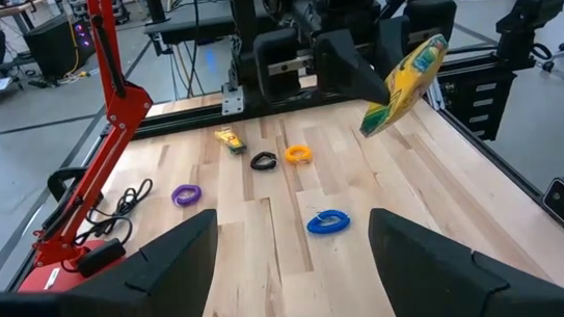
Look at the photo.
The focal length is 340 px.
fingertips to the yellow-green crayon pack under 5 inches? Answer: no
